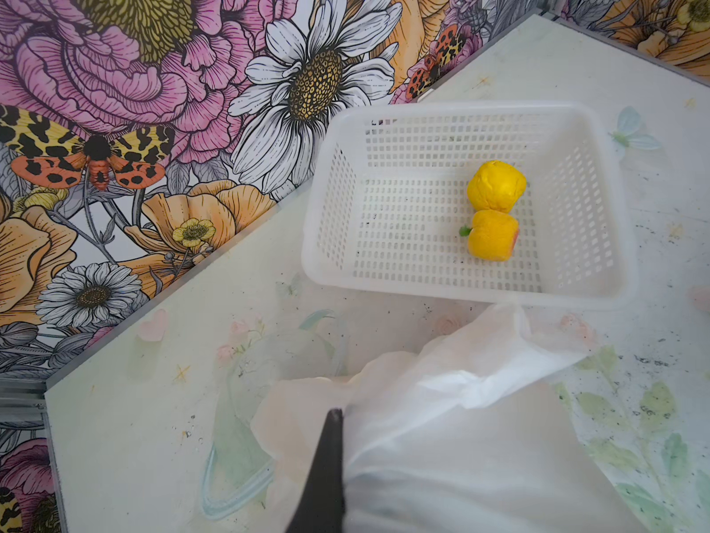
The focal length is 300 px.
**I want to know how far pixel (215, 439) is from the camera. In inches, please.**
Approximately 15.7 in

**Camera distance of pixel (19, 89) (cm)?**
Approximately 25.5 cm

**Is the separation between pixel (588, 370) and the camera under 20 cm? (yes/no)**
No

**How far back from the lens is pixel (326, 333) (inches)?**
Approximately 16.9 in

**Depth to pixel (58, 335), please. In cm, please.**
Approximately 45.2 cm

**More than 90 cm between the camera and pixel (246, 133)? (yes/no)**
No

